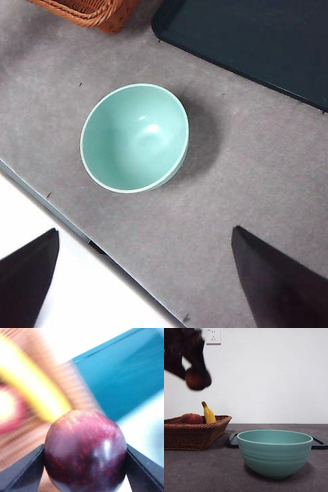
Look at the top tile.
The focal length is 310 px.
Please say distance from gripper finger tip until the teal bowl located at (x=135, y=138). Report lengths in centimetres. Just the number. 25.5
